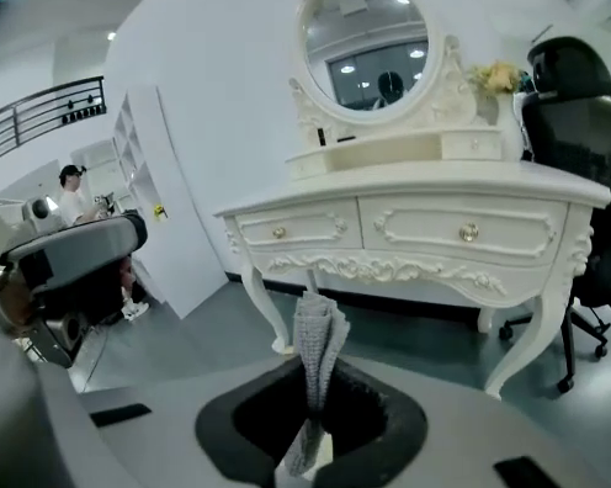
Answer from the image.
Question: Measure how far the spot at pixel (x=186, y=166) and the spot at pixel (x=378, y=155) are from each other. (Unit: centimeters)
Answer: 138

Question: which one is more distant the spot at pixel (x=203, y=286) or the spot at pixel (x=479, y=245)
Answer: spot at pixel (x=203, y=286)

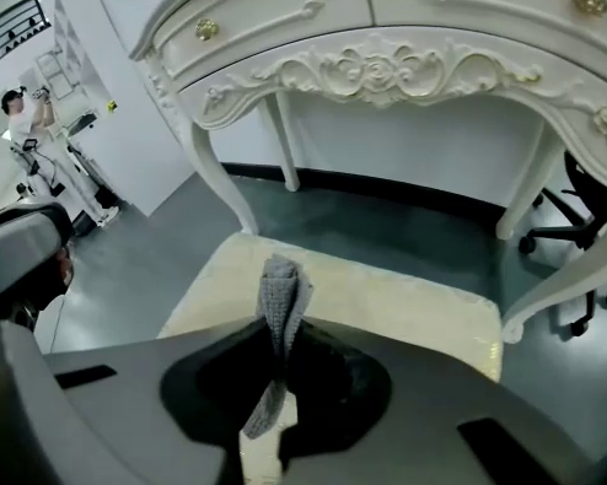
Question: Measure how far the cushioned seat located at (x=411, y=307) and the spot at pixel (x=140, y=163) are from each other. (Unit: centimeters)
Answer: 161

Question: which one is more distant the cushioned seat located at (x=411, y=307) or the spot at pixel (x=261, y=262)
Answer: spot at pixel (x=261, y=262)

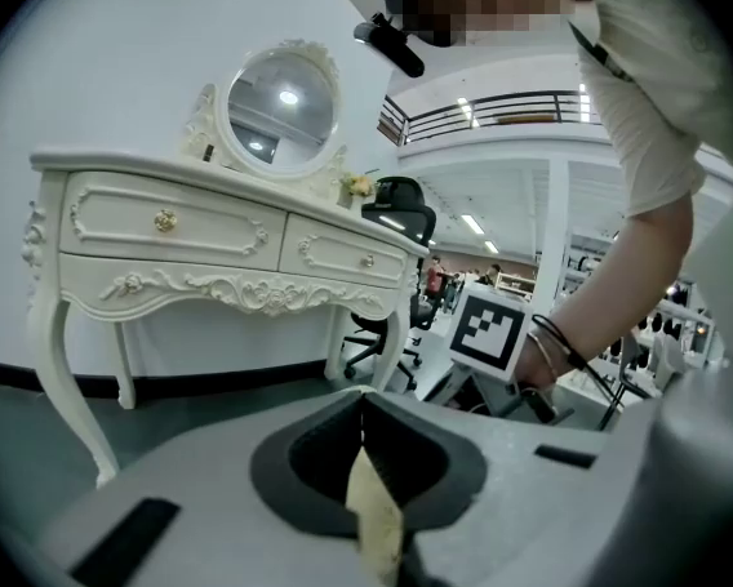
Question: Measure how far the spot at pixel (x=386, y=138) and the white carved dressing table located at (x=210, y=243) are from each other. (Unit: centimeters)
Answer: 369

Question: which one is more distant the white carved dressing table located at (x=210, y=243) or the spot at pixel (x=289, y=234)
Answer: spot at pixel (x=289, y=234)

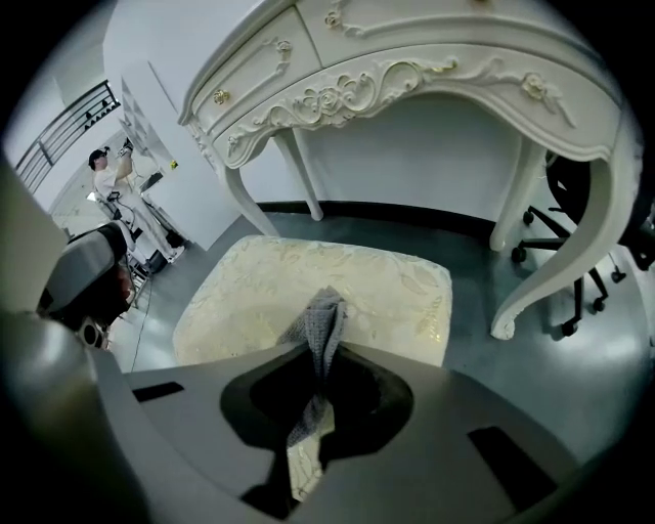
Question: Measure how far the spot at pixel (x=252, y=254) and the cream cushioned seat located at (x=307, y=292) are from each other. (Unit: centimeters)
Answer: 12

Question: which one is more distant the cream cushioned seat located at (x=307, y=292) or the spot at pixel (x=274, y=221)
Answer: spot at pixel (x=274, y=221)

